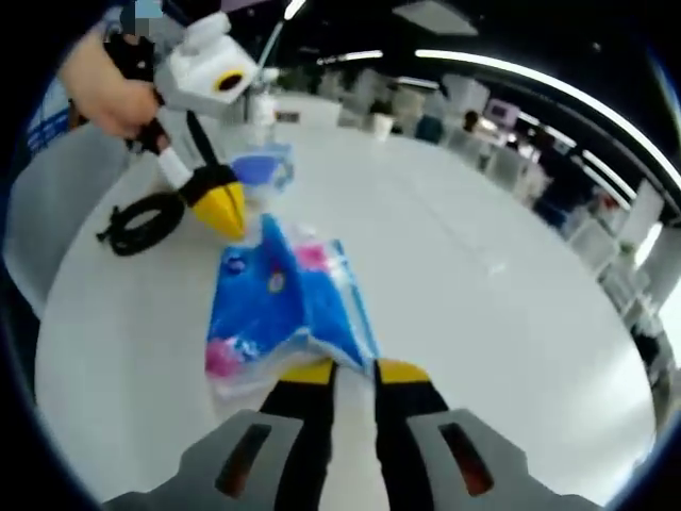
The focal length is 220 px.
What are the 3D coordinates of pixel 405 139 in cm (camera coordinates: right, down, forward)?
(24.2, -52.3, 86.3)

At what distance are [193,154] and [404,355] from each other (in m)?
0.23

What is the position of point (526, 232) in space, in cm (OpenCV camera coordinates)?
(42.9, -6.7, 42.6)

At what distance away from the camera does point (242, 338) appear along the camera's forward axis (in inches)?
4.61

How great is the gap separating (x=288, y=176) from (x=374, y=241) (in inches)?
6.74

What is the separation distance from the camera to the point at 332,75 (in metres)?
3.55

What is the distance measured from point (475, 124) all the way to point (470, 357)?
10.273 ft

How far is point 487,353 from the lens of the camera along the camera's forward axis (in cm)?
16.6

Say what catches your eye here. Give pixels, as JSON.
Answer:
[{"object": "black cable", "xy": [140, 221]}]

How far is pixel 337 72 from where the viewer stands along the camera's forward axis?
3.54 meters

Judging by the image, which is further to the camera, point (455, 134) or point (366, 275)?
point (455, 134)

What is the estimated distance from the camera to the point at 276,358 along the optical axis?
11.9 centimetres

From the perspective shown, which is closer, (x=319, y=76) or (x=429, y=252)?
(x=429, y=252)

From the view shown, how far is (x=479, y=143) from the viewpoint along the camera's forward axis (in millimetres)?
2116

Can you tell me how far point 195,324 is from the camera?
132mm

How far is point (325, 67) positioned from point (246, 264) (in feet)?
16.96

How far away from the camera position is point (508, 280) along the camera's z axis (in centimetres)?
25.7

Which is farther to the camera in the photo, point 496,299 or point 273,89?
point 273,89
